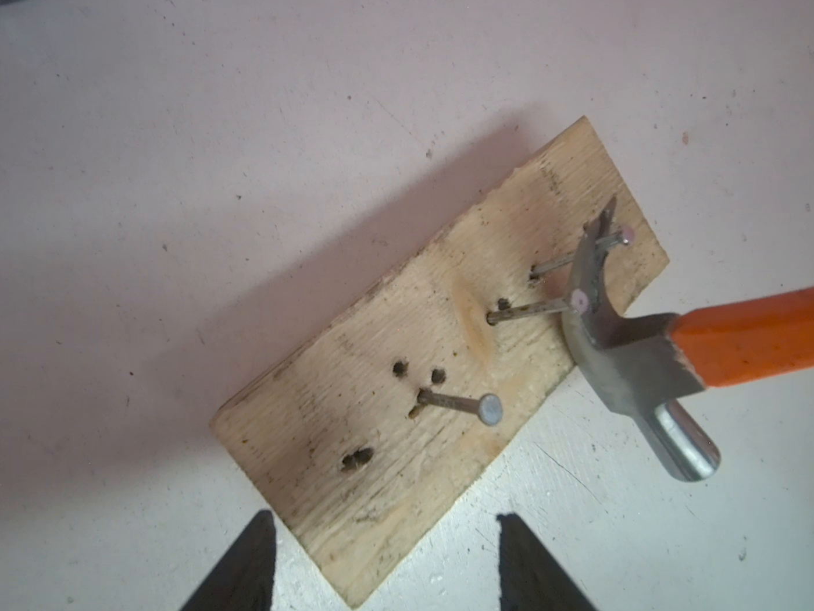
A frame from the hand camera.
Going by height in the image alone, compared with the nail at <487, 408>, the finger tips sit lower.
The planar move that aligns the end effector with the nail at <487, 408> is 3 cm right and 2 cm up.
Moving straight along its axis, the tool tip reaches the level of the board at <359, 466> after 4 cm.
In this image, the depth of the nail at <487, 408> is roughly 11 cm.
